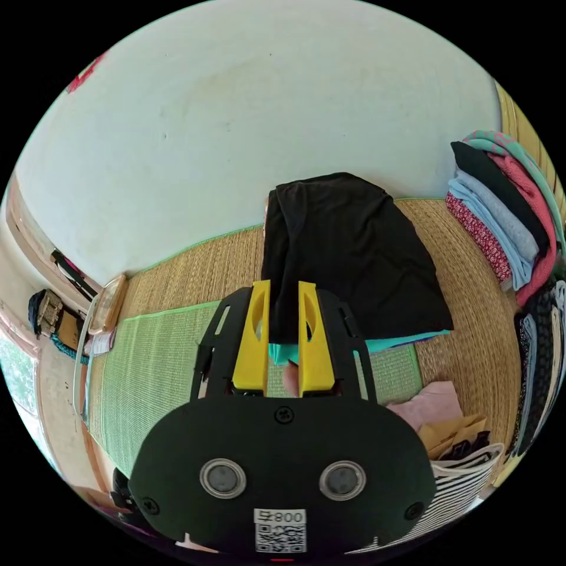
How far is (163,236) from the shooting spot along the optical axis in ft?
1.56

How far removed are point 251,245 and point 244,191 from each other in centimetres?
15.6

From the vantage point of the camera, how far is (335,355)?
0.07m

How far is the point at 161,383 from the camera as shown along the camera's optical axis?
0.30 m

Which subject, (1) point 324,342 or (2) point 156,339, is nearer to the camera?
(1) point 324,342

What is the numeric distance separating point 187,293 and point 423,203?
2.506 feet

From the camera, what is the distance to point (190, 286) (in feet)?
1.39

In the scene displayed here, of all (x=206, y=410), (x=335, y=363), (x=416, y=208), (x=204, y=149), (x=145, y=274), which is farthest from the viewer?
(x=145, y=274)

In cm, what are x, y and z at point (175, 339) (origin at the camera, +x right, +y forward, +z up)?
(-27.5, 34.9, -13.1)

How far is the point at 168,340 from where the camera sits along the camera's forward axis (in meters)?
0.35

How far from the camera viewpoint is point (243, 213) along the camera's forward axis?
45.7cm

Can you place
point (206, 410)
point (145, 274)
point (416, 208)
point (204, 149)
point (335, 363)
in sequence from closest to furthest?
point (206, 410) < point (335, 363) < point (204, 149) < point (416, 208) < point (145, 274)

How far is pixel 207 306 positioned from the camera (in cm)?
37.0

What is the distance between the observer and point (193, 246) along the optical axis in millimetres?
522

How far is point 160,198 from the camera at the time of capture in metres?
0.37

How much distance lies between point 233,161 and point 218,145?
5.7cm

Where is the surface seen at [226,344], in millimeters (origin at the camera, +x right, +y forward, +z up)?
(-28, 73, -27)

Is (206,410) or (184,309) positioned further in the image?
(184,309)

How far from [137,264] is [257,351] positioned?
82.1 centimetres

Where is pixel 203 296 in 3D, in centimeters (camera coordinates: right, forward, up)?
(-20.8, 39.0, -2.4)

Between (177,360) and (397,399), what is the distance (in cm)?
45.2

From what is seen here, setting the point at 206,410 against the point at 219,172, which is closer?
the point at 206,410

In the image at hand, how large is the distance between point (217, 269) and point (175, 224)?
0.24 meters
